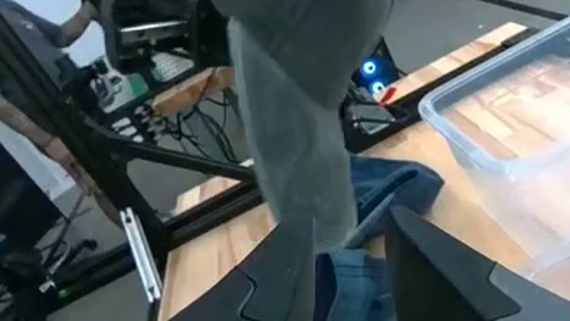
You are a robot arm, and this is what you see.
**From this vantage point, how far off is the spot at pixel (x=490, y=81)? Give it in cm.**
52.4 centimetres.

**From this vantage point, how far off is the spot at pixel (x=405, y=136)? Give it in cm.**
76.9 centimetres.

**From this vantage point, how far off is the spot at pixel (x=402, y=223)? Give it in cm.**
9.3 centimetres.

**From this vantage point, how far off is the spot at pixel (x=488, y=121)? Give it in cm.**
68.5 centimetres.

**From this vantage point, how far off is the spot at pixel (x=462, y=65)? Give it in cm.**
86.4 centimetres.

